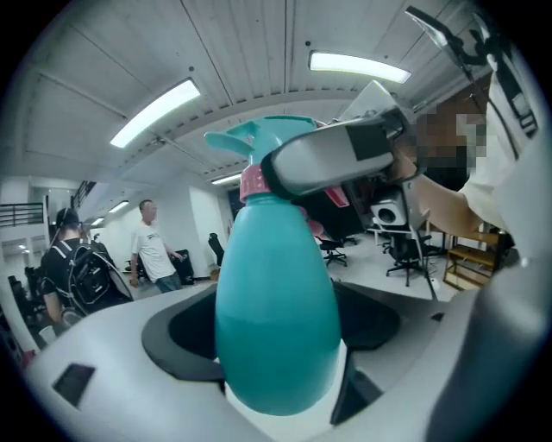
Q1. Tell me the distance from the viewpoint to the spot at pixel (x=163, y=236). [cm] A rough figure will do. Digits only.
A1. 307

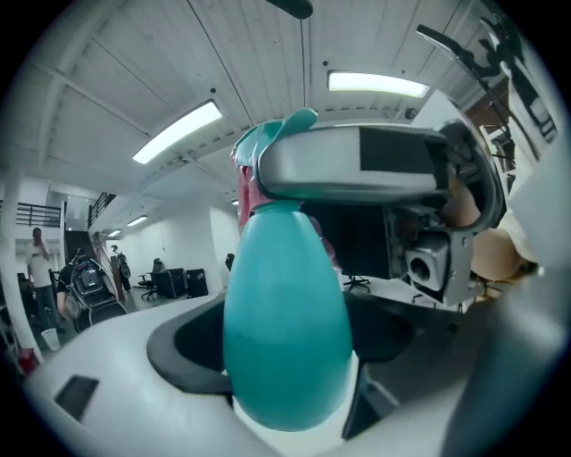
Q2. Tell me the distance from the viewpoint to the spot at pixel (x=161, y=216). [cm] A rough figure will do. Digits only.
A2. 343

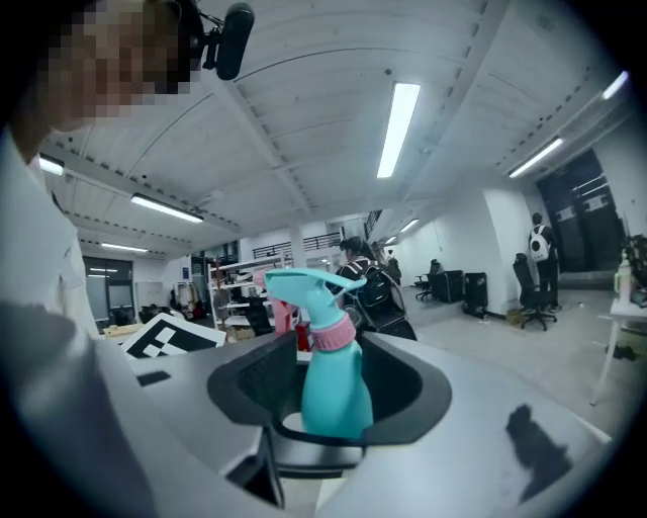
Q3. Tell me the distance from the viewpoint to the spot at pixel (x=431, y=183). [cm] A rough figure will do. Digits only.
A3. 269

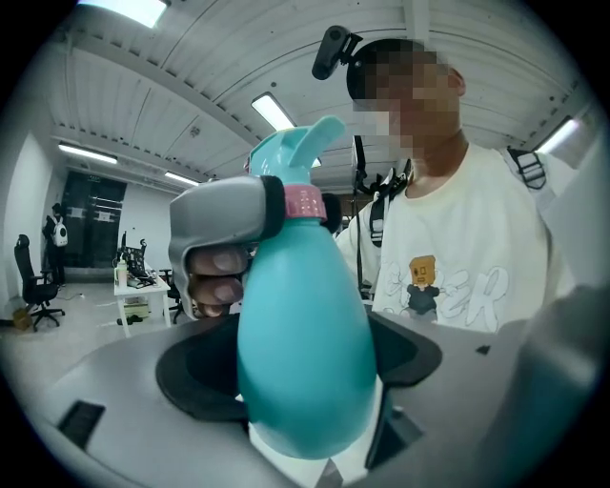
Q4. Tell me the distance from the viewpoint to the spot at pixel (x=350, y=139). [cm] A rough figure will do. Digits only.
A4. 185

